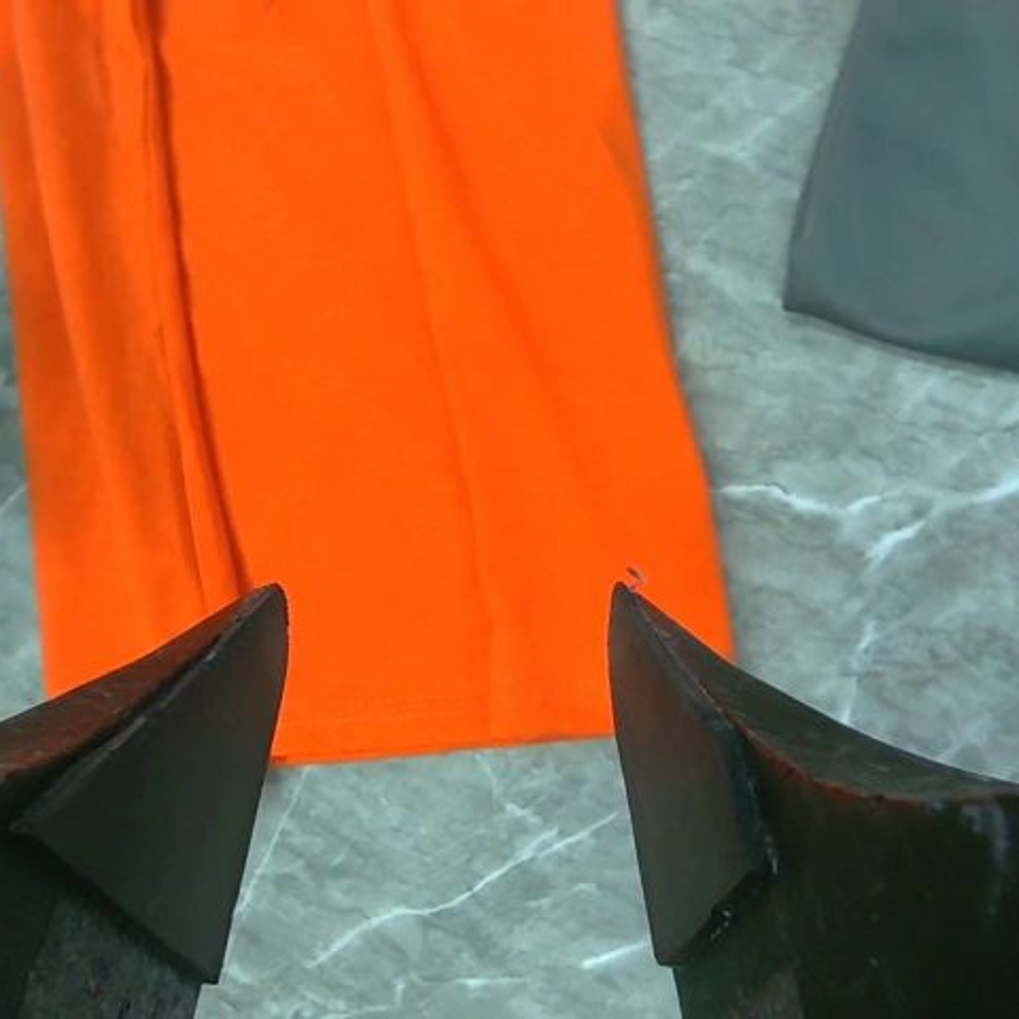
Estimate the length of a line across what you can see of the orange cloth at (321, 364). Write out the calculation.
Physical size ~ 24.7 cm
Opposite edges: (23, 395), (667, 329)
Size in the image = sqrt((667 - 23)**2 + (395 - 329)**2) = 647 px
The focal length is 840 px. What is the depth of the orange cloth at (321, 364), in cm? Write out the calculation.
Distance from the camera = focal length * physical size / size in the image = 840 * 24.7 / 647 = 32.1 cm
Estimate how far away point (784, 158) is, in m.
0.282
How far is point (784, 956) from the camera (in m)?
0.067
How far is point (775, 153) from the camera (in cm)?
28.3
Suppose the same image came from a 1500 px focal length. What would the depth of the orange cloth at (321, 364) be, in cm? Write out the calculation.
Distance from the camera = focal length * physical size / size in the image = 1500 * 24.7 / 647 = 57.3 cm
